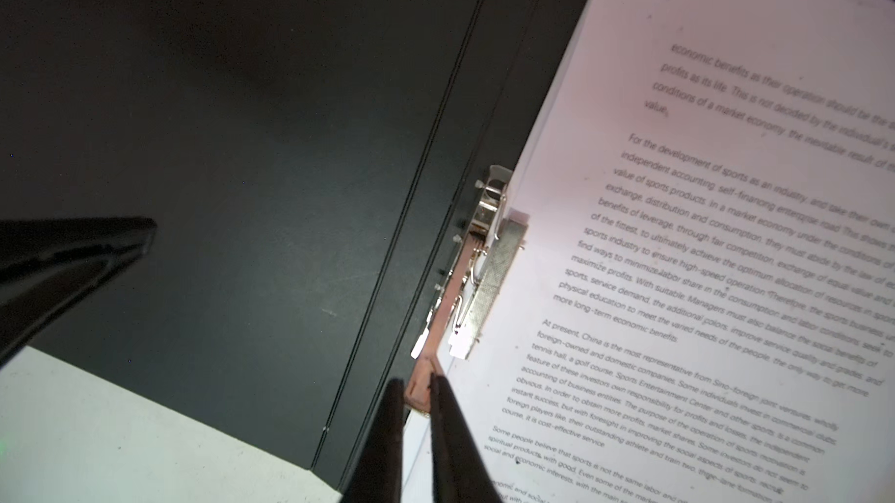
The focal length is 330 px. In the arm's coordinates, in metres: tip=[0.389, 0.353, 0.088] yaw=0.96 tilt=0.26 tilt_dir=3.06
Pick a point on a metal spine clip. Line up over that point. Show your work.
Metal spine clip: at (485, 271)
Spot straight below the gripper: (416, 362)
Offset right in the picture ≈ 0.026 m
Offset up in the picture ≈ 0.007 m
Picture right, in the arm's axes = (cos(yaw), sin(yaw)) = (cos(0.96), sin(0.96)) = (0.574, 0.819)
Picture up, in the arm's axes = (-sin(yaw), cos(yaw)) = (-0.819, 0.574)
Move = offset right × picture right + offset up × picture up = 0.026 × (0.574, 0.819) + 0.007 × (-0.819, 0.574) = (0.009, 0.025) m
New position = tip + move = (0.389, 0.353) + (0.009, 0.025) = (0.398, 0.378) m
Distance to move = √(0.009² + 0.025²) = 0.027 m
Lined up to begin with (within 0.02 m)? 0.027 ≥ 0.02, so no
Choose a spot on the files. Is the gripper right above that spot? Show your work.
Files: at (698, 271)
Spot straight below the gripper: (416, 362)
Offset right in the picture ≈ 0.119 m
Offset up in the picture ≈ 0.011 m
Picture right, in the arm's axes = (cos(yaw), sin(yaw)) = (cos(0.96), sin(0.96)) = (0.574, 0.819)
Picture up, in the arm's axes = (-sin(yaw), cos(yaw)) = (-0.819, 0.574)
Move = offset right × picture right + offset up × picture up = 0.119 × (0.574, 0.819) + 0.011 × (-0.819, 0.574) = (0.059, 0.104) m
New position = tip + move = (0.389, 0.353) + (0.059, 0.104) = (0.448, 0.457) m
Distance to move = √(0.059² + 0.104²) = 0.120 m
Lined up (within 0.02 m)? 0.120 ≥ 0.02, so no
